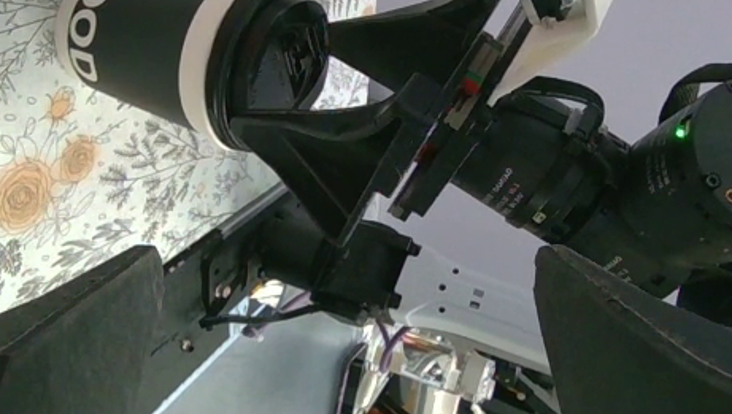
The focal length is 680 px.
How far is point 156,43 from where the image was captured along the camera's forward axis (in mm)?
323

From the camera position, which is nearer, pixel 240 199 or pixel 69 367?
pixel 69 367

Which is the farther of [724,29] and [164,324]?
[724,29]

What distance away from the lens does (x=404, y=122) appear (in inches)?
9.78

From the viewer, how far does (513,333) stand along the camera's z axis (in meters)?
0.555

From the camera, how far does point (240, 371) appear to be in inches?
27.35

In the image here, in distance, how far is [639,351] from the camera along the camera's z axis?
0.312 ft

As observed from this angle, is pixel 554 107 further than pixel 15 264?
No

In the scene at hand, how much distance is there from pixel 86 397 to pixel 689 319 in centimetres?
9.1

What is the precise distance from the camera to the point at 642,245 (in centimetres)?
27.4

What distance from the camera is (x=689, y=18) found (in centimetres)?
71.1

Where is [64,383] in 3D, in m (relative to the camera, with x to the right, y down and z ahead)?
(-0.043, 0.025, 0.098)

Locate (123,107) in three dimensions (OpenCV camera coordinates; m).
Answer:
(-0.155, -0.064, 0.431)

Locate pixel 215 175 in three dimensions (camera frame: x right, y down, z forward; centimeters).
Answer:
(-12.3, -2.6, 55.4)

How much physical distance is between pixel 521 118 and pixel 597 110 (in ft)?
0.118

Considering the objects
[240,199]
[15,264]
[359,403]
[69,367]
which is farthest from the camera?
[359,403]

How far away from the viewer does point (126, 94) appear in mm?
354

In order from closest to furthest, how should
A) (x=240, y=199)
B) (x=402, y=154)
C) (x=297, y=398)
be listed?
1. (x=402, y=154)
2. (x=240, y=199)
3. (x=297, y=398)

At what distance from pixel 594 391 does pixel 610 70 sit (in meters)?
0.722

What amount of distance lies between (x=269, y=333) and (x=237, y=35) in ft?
1.558

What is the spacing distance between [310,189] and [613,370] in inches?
8.79

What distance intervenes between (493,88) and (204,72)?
136mm

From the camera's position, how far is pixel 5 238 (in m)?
0.375
